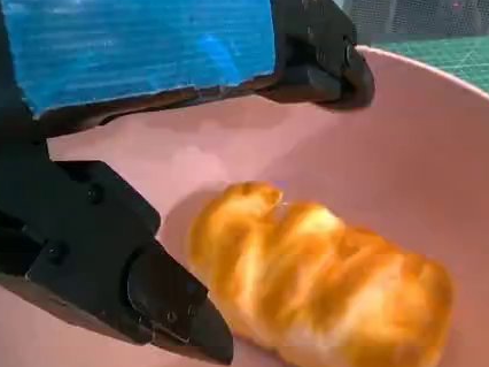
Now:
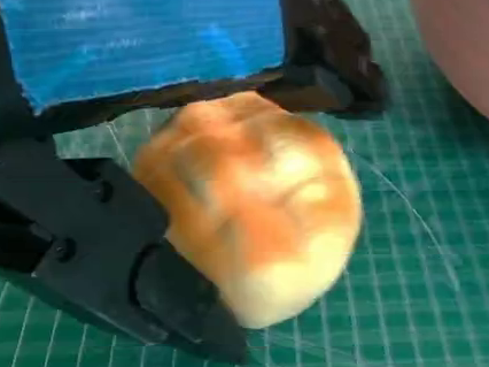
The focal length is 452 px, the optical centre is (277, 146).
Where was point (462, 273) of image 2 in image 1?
out of view
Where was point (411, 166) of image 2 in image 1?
out of view
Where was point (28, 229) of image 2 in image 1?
on the gripper
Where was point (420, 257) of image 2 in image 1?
out of view
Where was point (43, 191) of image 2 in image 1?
on the gripper
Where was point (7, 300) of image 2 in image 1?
out of view
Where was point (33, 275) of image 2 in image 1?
on the gripper
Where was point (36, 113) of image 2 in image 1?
on the gripper
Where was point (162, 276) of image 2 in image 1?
on the gripper
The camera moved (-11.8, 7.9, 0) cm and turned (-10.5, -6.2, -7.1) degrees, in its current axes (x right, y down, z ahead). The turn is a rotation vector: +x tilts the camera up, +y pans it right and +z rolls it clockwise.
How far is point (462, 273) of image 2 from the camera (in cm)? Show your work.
Same point in image 1: out of view, so can't triangulate
Depth by eye ≈ 16.3 cm
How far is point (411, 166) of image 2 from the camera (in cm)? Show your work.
Same point in image 1: out of view, so can't triangulate
Depth by eye ≈ 19.3 cm
